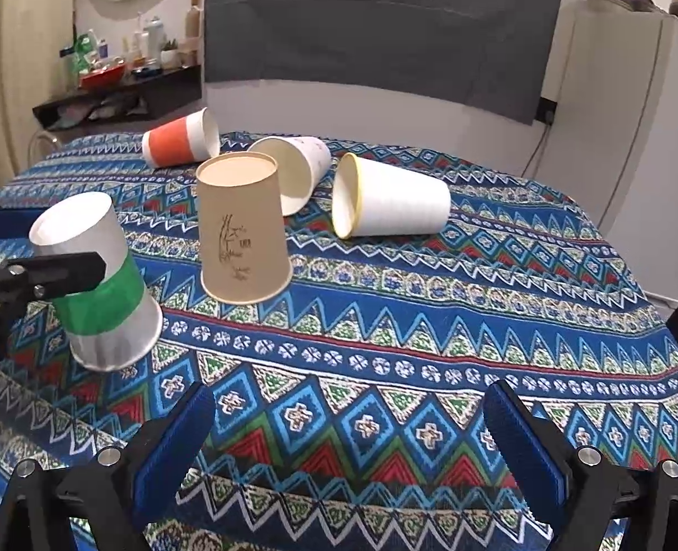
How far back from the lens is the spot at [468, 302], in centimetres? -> The spot at [468, 302] sits about 25.0 centimetres away.
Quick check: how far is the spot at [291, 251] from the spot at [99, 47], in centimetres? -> Straight line: 142.2 centimetres.
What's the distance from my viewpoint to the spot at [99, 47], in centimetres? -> It's about 87.9 centimetres away.
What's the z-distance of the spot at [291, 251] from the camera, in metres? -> It's roughly 0.279 metres from the lens.
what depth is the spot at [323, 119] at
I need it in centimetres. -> Somewhere near 109.1 centimetres.
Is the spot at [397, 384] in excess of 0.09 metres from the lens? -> yes
